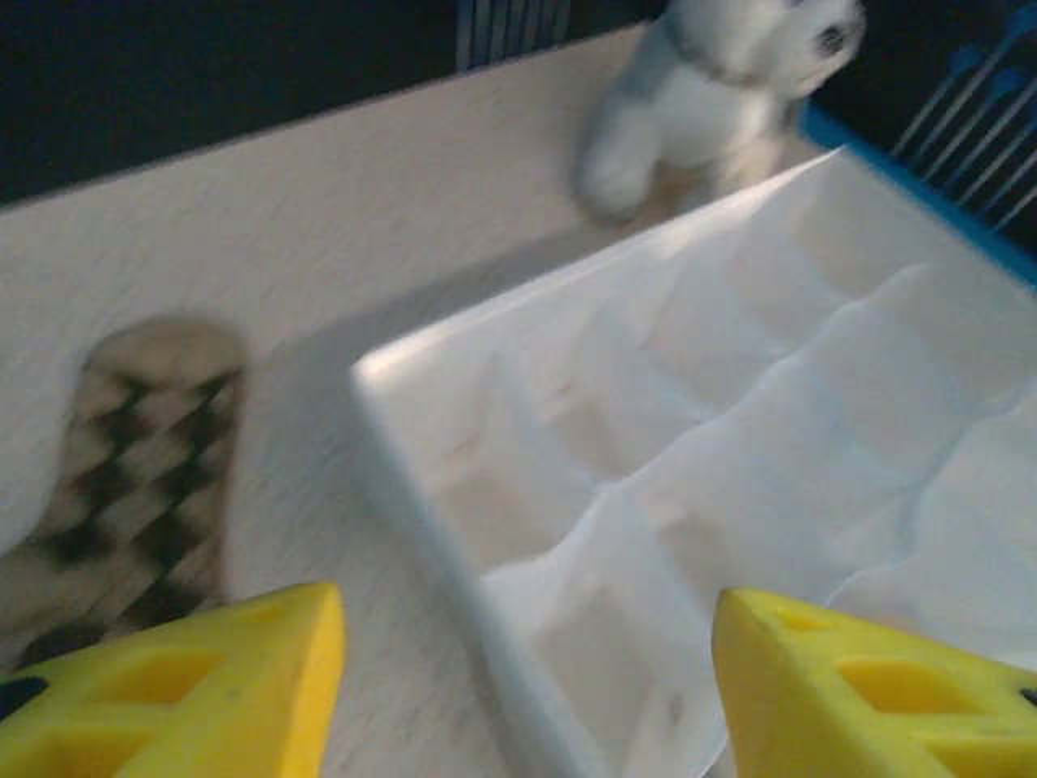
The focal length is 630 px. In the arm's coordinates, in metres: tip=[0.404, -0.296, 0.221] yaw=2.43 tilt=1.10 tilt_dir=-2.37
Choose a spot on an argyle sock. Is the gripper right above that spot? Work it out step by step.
Argyle sock: at (138, 453)
Spot straight below the gripper: (441, 756)
Error right in the picture ≈ -0.159 m
Error up in the picture ≈ 0.125 m
Picture right, in the arm's axes = (cos(yaw), sin(yaw)) = (cos(2.43), sin(2.43)) = (-0.757, 0.653)
Picture up, in the arm's axes = (-sin(yaw), cos(yaw)) = (-0.653, -0.757)
Move = error right × picture right + error up × picture up = -0.159 × (-0.757, 0.653) + 0.125 × (-0.653, -0.757) = (0.039, -0.198) m
Target = tip + move = (0.404, -0.296) + (0.039, -0.198) = (0.443, -0.494) m
Length of the move = √(0.039² + (-0.198)²) = 0.202 m
Lined up (within 0.02 m)? 0.202 ≥ 0.02, so no
